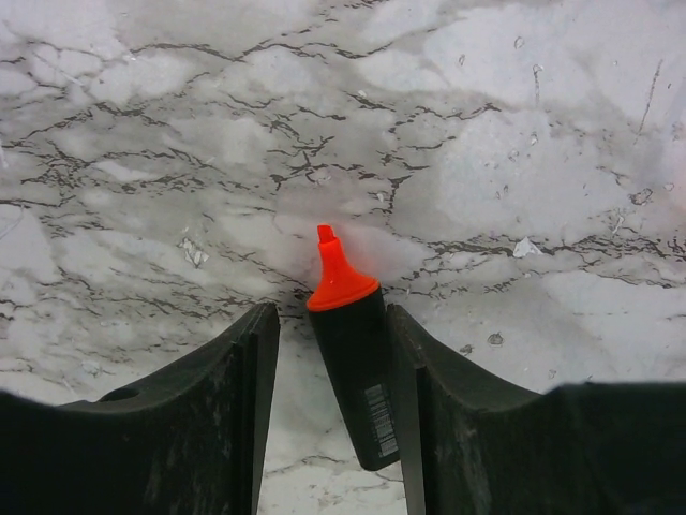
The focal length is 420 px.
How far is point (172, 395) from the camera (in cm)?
7.1
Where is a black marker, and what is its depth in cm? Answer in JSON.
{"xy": [358, 386], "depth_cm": 14.7}
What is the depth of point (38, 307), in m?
0.165
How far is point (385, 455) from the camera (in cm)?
15.9
